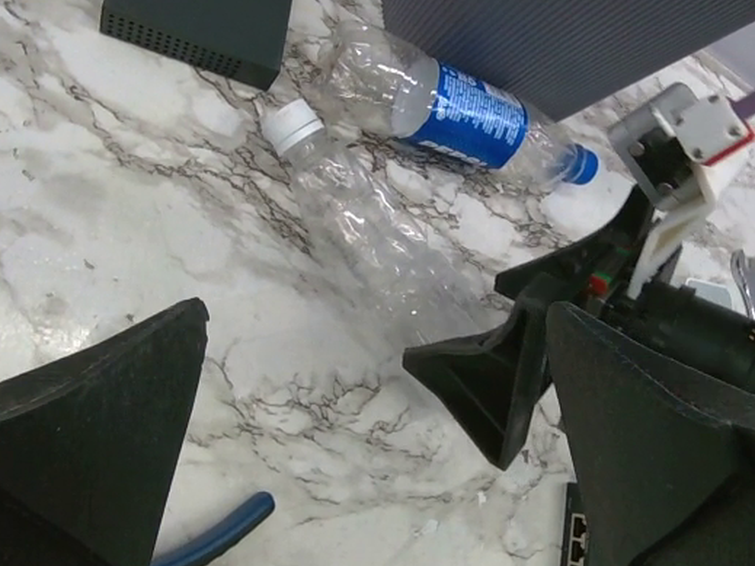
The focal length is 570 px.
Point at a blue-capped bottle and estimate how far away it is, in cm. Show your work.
Location: (394, 90)
Endpoints: (443, 152), (470, 75)
Size in pixels = √((470 − 443)² + (152 − 75)²) = 82 px
Physical size ≈ 5.3 cm
Distance from the camera = focal length × physical size / size in pixels = 570 × 5.3 / 82 = 36.8 cm
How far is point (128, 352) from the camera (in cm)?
10.7
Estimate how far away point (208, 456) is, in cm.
29.0
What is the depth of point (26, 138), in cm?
28.8
